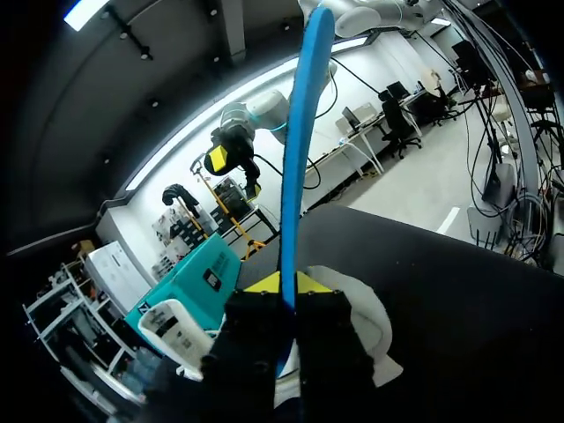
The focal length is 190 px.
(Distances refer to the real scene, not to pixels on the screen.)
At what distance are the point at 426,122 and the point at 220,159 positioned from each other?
430.8 centimetres

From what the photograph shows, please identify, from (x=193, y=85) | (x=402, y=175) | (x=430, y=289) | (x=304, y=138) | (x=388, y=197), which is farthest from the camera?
(x=193, y=85)

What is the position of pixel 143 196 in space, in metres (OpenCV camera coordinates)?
(-2.934, -0.230, 2.975)

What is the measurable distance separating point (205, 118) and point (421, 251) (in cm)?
328.4

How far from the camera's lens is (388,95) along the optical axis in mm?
2182

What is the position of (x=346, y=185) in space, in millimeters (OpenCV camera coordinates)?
(1119, -404, 3305)

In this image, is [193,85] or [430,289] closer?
[430,289]

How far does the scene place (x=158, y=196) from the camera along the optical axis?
3.000m

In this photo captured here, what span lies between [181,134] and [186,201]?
115.6cm

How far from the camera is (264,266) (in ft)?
1.721

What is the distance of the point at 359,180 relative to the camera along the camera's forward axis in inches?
123.31

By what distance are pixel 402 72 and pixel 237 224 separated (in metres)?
5.128

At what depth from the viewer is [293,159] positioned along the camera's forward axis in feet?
0.243

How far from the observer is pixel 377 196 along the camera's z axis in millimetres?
2173

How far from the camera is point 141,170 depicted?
2419mm

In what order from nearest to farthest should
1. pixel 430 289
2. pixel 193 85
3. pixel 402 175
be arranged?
pixel 430 289
pixel 402 175
pixel 193 85

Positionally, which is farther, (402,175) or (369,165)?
(369,165)

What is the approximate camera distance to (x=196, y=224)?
2572mm

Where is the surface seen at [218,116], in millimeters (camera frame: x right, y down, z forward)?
(-1209, -1626, 2900)

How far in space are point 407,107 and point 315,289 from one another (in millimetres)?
4178

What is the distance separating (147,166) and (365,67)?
191.66 inches

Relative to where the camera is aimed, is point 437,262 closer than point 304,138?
No

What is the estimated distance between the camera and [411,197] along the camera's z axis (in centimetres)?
159.6
